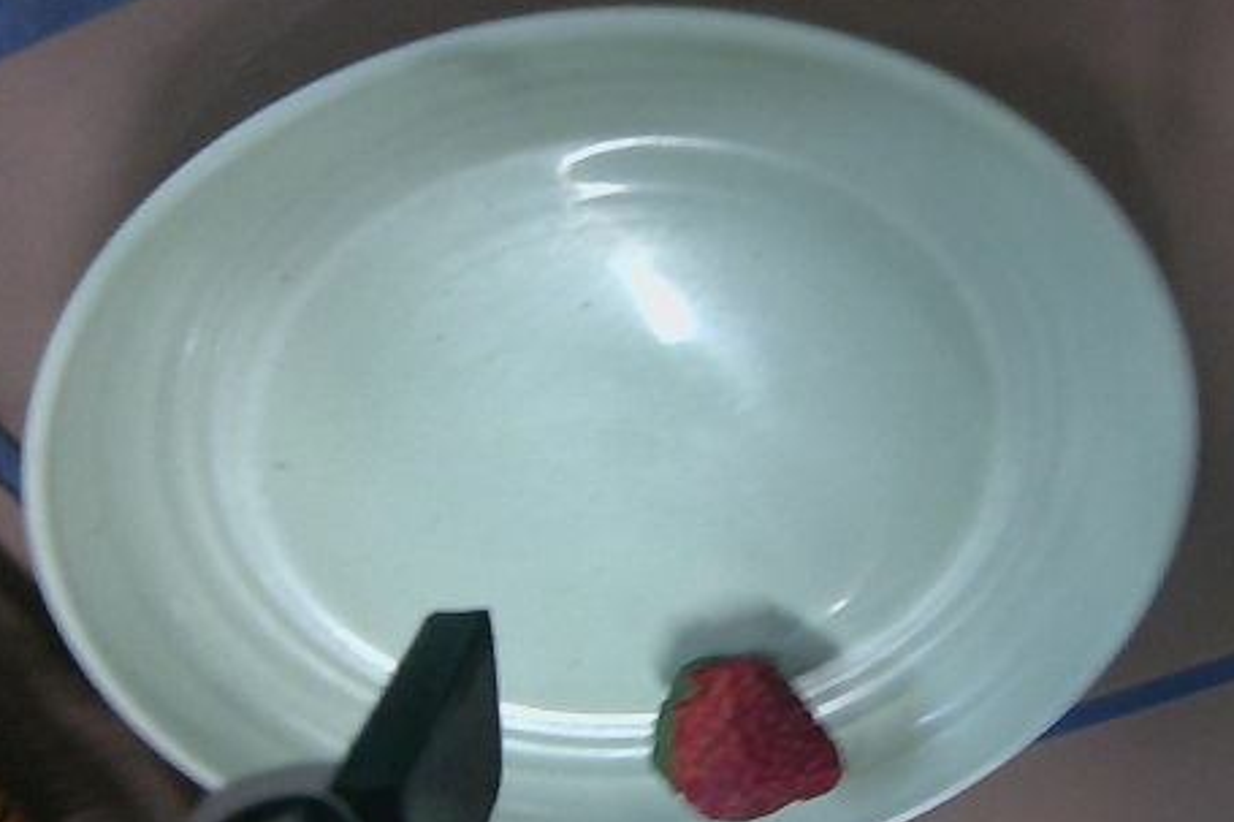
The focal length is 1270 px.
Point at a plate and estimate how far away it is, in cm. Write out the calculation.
Position in the image: (657, 335)
Edges: (28, 448), (1191, 448)
Size in the image = 1191 - 28 = 1163 px
True size ≈ 19.4 cm
Distance from the camera = focal length × true size / size in the image = 1270 × 19.4 / 1163 = 21.2 cm
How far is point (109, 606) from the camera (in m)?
0.224
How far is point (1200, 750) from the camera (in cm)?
32.3
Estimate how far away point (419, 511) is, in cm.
23.9
